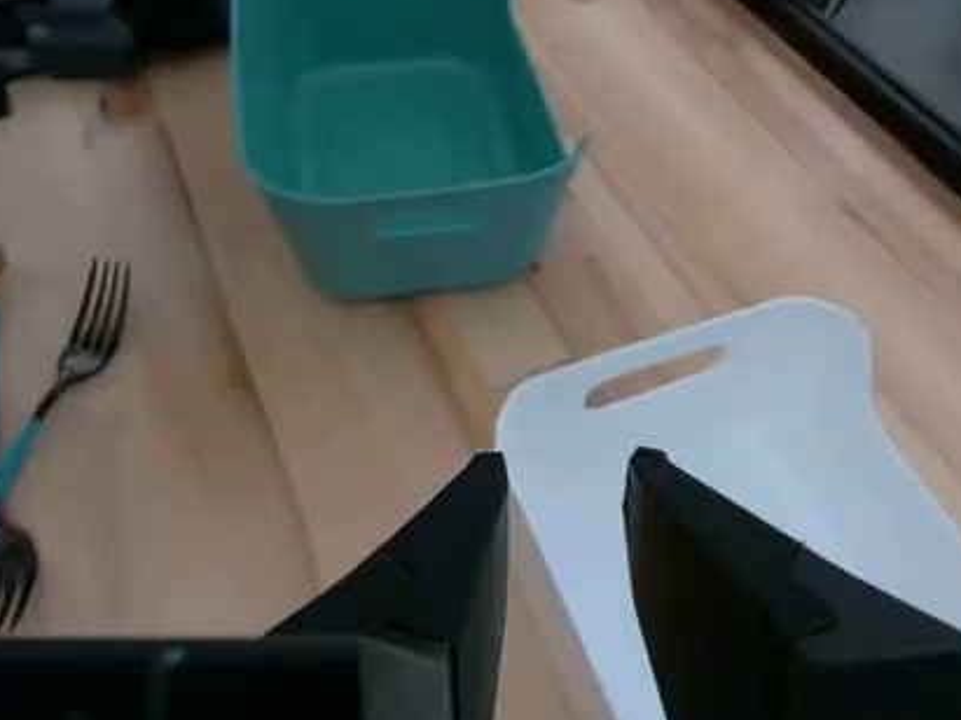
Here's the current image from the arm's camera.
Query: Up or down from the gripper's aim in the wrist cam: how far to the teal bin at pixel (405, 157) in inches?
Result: 0.3 inches up
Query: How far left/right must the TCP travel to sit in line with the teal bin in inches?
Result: 2.5 inches left
